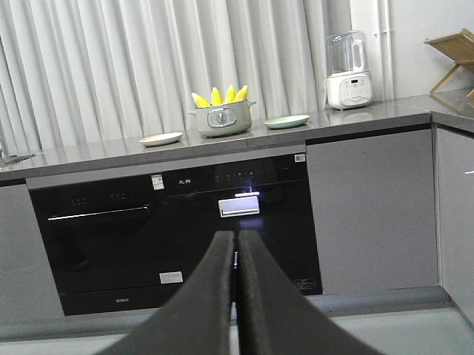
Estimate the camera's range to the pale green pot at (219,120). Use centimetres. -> 152 cm
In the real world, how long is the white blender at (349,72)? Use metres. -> 0.37 m
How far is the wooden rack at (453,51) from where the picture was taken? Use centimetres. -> 174 cm
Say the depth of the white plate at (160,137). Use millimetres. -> 1679 mm
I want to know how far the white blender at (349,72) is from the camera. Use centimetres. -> 181 cm
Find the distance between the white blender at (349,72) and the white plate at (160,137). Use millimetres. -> 964 mm
